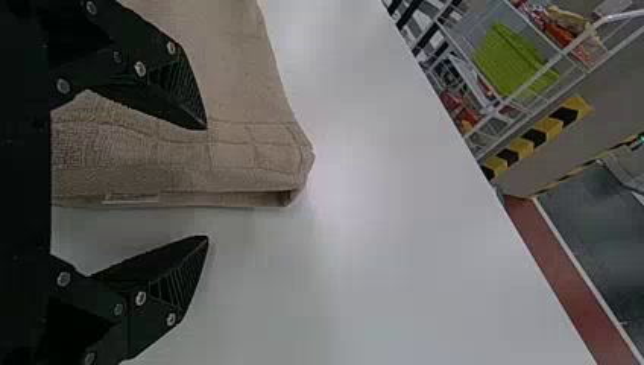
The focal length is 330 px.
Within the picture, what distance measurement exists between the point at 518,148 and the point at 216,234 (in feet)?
7.532

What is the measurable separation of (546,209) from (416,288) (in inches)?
127.09

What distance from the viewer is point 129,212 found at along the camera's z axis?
193 mm

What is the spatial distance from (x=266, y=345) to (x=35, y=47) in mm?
170

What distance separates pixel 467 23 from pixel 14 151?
2410 mm

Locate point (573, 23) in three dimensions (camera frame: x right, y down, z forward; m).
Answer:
(0.984, -0.629, 1.305)

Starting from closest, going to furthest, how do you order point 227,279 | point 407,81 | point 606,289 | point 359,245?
point 227,279 → point 359,245 → point 407,81 → point 606,289

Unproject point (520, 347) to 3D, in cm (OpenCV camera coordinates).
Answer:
(17.7, 15.3, 30.0)

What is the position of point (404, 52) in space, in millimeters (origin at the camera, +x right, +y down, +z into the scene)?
(151, -249, 637)

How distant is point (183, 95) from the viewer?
170mm

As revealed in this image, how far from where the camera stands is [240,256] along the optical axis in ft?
0.699

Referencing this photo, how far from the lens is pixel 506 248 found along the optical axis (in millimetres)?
394

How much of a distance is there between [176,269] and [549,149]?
2.554m

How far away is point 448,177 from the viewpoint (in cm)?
42.5

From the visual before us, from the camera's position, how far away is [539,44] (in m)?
1.484

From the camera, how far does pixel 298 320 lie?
0.682 ft

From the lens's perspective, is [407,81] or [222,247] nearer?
[222,247]

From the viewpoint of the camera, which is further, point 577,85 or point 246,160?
point 577,85

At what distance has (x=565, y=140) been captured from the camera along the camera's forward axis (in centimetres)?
211.3

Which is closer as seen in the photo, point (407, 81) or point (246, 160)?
point (246, 160)

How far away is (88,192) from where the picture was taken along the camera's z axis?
17.2 cm

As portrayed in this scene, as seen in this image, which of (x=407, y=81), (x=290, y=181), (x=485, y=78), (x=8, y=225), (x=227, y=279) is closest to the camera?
(x=8, y=225)

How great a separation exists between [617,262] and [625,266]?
114 millimetres
